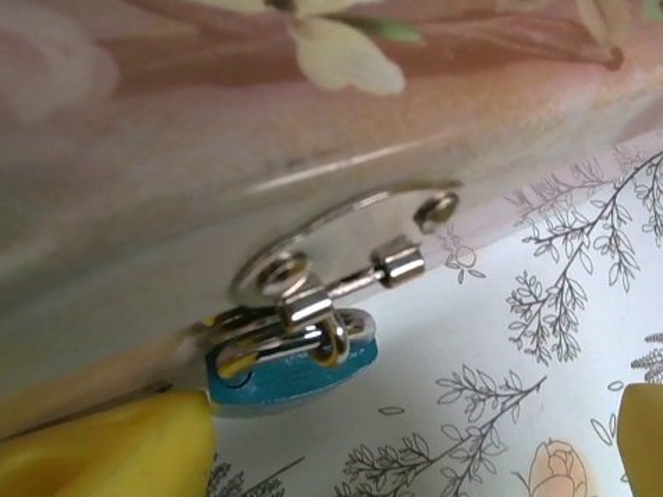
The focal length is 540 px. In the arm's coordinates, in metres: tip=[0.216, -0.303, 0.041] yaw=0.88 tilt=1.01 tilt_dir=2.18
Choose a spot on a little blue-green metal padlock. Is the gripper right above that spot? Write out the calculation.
Little blue-green metal padlock: at (289, 368)
Spot straight below the gripper: (368, 429)
Offset right in the picture ≈ -0.022 m
Offset up in the picture ≈ 0.005 m
Picture right, in the arm's axes = (cos(yaw), sin(yaw)) = (cos(0.88), sin(0.88)) = (0.637, 0.771)
Picture up, in the arm's axes = (-sin(yaw), cos(yaw)) = (-0.771, 0.637)
Move = offset right × picture right + offset up × picture up = -0.022 × (0.637, 0.771) + 0.005 × (-0.771, 0.637) = (-0.018, -0.014) m
Target = tip + move = (0.216, -0.303) + (-0.018, -0.014) = (0.198, -0.317) m
Length of the move = √((-0.018)² + (-0.014)²) = 0.023 m
Lined up (within 0.02 m)? 0.023 ≥ 0.02, so no
